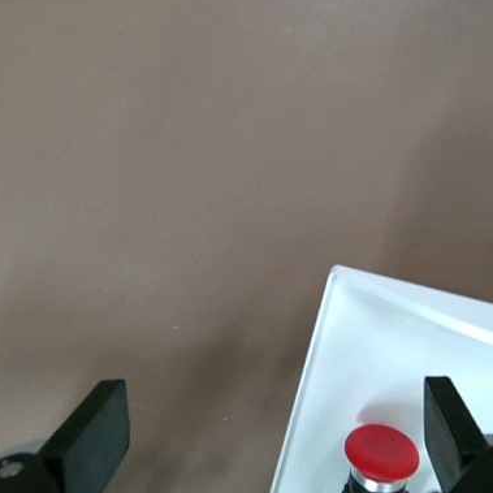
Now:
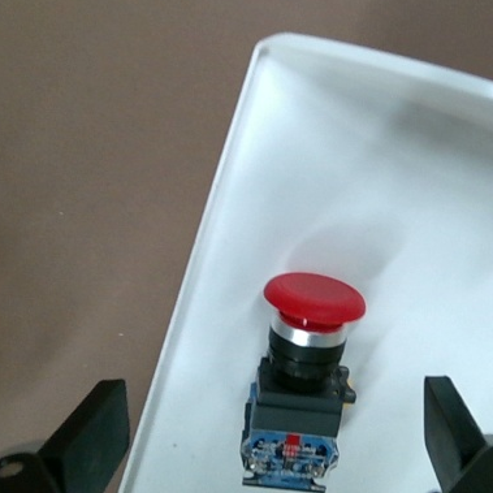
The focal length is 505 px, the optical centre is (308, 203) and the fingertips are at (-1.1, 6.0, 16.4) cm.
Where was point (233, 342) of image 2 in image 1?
[323, 472]
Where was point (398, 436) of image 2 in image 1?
out of view
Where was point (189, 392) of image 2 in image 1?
out of view
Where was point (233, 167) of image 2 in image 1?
[318, 352]
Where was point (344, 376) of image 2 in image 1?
out of view
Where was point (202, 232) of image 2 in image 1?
[297, 398]
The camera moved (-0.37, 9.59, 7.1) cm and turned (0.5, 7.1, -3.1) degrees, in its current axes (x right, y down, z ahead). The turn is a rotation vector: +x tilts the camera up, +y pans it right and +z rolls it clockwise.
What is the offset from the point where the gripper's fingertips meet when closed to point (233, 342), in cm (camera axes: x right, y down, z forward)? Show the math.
Match in image 1: (323, 472)
Lens distortion: small
Without the rotation = (323, 472) rotated by (-0.5, -7.1, 3.1) degrees = (245, 478)
Shift in y = 478 - 342 = 136 px
Pixels from centre = 478 - 203 = 275 px
Depth = (focal length * move down - pixels from centre * move ahead) / shift = (505 * 9.59 - 275 * 7.1) / 136 = (4842.95 - 1952.5) / 136 = 2890.45 / 136 = 21.3 cm
Right of the camera = (x - centre x) * depth / focal length = (233 - 308) * 21.3 / 505 = -3.2 cm
Down from the camera = (y - centre y) * depth / focal length = (342 - 203) * 21.3 / 505 = 5.9 cm
From the fingertips = (right, down, depth) - fingertips = (-3.2, 5.9, 21.3) - (-1.1, 6.0, 16.4) = (-2.1, -0.1, 4.9) cm
Would closing now pinch that exact spot? no
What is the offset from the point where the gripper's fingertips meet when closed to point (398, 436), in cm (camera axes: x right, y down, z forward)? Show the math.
Match in image 1: out of view, so can't triangulate
Estimated depth: about 22.8 cm
Right of the camera = (x - centre x) * depth / focal length = (398 - 308) * 22.8 / 505 = 4.1 cm
Down from the camera = (y - centre y) * depth / focal length = (436 - 203) * 22.8 / 505 = 10.5 cm
From the fingertips = (right, down, depth) - fingertips = (4.1, 10.5, 22.8) - (-1.1, 6.0, 16.4) = (5.2, 4.5, 6.4) cm
Would closing now pinch that exact spot? no
